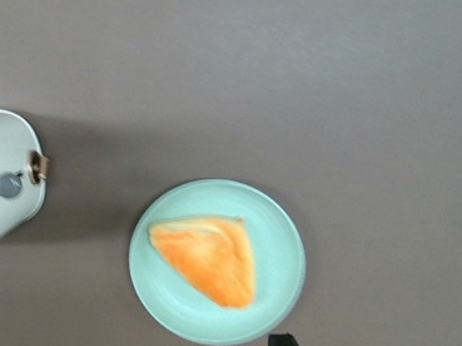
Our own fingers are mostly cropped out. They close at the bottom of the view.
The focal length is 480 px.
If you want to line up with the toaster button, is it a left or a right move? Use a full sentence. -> To grasp the toaster button, the jaws have to slide left.
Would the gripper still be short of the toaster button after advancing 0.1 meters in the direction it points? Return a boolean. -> True
